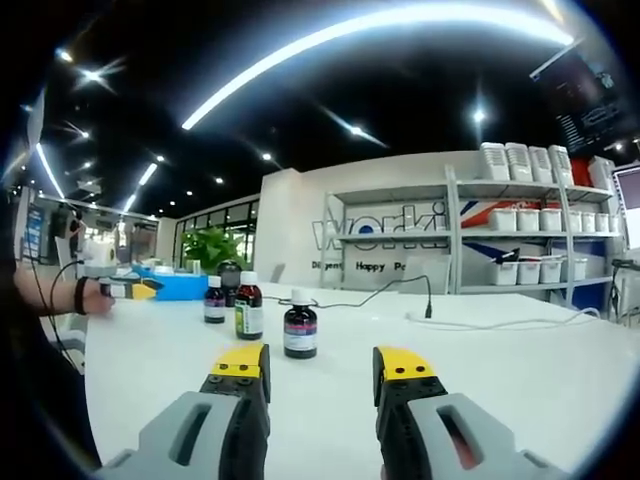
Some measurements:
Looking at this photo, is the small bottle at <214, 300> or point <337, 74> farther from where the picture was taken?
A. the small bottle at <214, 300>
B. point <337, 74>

B

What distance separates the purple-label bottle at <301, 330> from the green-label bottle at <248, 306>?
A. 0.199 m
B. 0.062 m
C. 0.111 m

C

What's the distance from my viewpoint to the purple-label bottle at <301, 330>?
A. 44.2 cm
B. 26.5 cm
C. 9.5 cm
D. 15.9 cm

B

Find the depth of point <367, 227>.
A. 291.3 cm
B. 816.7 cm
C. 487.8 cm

A

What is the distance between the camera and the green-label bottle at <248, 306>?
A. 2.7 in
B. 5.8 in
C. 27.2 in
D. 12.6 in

D

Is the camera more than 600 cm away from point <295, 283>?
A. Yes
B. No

B

